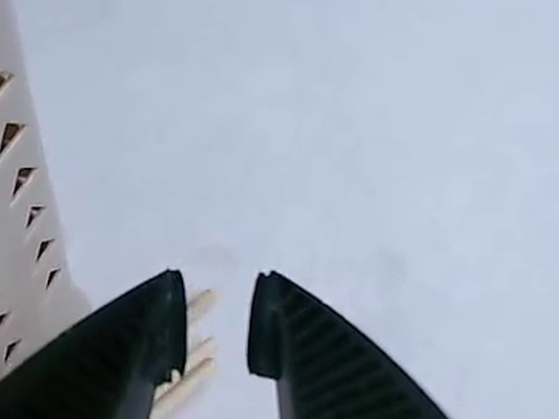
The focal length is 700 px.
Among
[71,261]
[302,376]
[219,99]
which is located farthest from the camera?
[219,99]

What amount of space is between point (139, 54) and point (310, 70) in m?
0.083

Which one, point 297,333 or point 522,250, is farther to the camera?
point 522,250

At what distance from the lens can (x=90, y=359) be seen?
0.349 feet

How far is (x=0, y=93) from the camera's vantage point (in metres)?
0.147

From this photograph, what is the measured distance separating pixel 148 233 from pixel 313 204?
70 mm

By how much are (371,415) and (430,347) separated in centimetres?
17.0

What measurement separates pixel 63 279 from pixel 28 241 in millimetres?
41

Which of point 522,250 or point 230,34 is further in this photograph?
point 230,34

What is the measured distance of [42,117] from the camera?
31.0 cm

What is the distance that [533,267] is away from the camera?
284 millimetres

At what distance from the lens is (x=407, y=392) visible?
106 millimetres

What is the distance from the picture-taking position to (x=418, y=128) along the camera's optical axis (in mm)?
319

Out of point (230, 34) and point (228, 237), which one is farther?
point (230, 34)

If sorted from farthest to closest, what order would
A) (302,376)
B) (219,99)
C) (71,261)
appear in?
(219,99) → (71,261) → (302,376)

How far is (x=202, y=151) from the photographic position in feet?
1.001

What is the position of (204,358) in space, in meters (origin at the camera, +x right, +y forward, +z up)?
(-0.027, 0.254, -0.054)

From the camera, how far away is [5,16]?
0.454 feet

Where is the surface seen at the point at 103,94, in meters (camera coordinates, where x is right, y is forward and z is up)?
(-0.082, 0.320, 0.054)

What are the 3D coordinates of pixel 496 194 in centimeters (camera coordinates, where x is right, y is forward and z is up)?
(9.0, 30.2, 0.6)

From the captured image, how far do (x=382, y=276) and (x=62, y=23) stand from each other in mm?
203

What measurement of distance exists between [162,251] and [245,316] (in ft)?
0.141

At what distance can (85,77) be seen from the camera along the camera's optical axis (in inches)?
12.80
